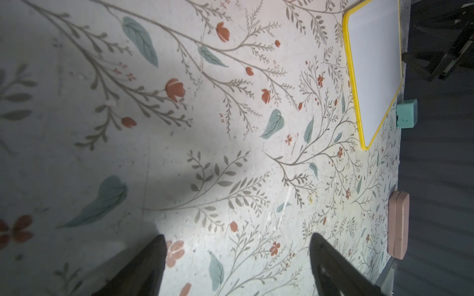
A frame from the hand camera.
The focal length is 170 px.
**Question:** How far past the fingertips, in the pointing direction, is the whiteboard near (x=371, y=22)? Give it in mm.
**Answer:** The whiteboard near (x=371, y=22) is 280 mm ahead.

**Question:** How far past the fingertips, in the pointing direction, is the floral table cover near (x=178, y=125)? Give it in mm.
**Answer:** The floral table cover near (x=178, y=125) is 33 mm ahead.

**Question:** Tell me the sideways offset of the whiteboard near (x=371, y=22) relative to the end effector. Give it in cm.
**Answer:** 22.9 cm right.

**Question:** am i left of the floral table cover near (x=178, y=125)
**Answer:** No.

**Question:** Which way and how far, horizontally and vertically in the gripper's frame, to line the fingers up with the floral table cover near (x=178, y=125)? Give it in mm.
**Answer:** The sideways and vertical offset from the gripper's axis to the floral table cover near (x=178, y=125) is 35 mm left and 54 mm up.

